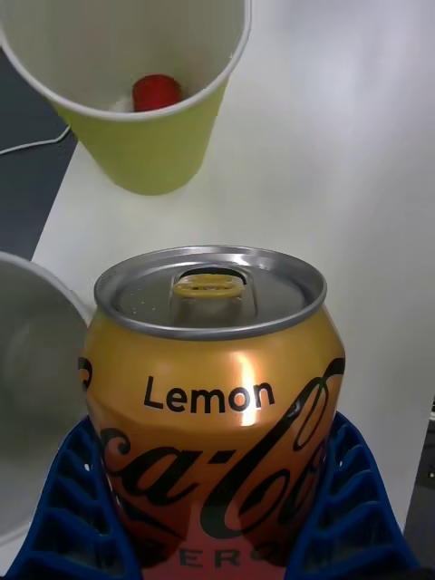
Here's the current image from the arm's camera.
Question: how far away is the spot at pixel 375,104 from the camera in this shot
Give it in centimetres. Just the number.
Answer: 57.3

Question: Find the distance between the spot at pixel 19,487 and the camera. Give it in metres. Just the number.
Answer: 0.307

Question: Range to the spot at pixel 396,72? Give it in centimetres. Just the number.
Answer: 58.5

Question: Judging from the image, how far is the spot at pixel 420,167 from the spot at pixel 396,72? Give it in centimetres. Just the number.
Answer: 16.6

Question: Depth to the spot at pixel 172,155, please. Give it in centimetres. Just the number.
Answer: 37.1

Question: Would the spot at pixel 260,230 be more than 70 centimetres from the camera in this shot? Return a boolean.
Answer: False

